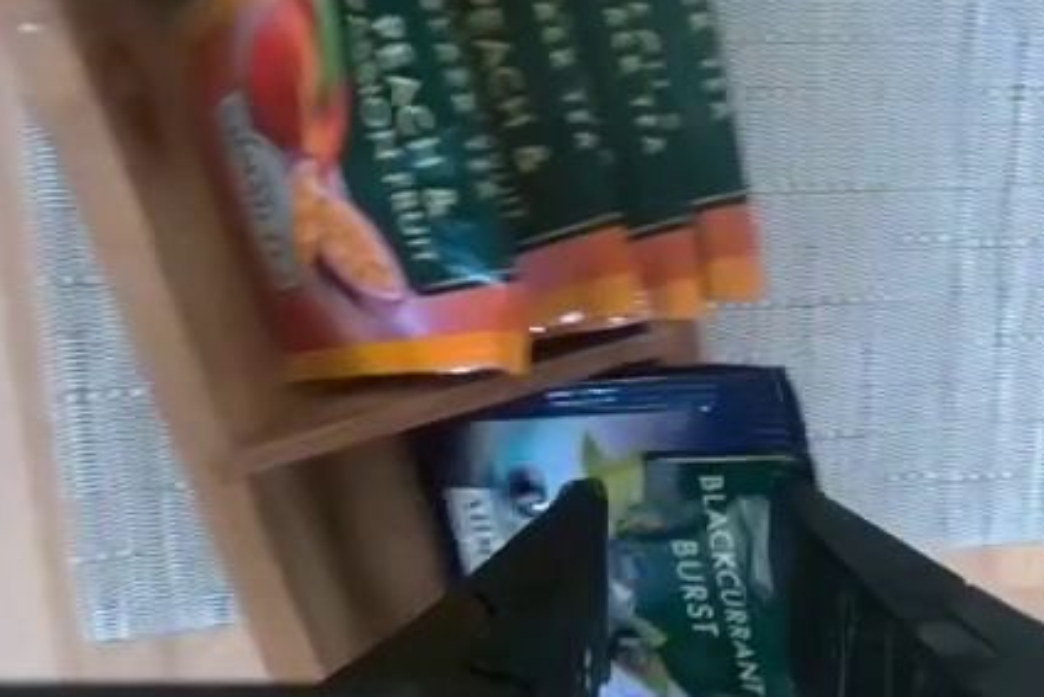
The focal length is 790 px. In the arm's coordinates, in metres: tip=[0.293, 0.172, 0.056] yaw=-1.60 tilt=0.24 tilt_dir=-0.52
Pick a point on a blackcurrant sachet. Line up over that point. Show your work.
Blackcurrant sachet: at (666, 575)
Where the gripper would land: (696, 520)
Offset right in the image ~ -0.004 m
Offset up in the image ~ -0.009 m
Image right, in the arm's axes = (cos(yaw), sin(yaw)) = (cos(-1.60), sin(-1.60)) = (-0.029, -1.000)
Image up, in the arm's axes = (-sin(yaw), cos(yaw)) = (1.000, -0.029)
Move = offset right * image right + offset up * image up = -0.004 * (-0.029, -1.000) + (-0.009) * (1.000, -0.029) = (-0.009, 0.004) m
Goal = tip + move = (0.293, 0.172) + (-0.009, 0.004) = (0.284, 0.176) m
Distance to move = sqrt((-0.009)**2 + 0.004**2) = 0.010 m
Lined up already (within 0.02 m)? 0.010 < 0.02, so yes
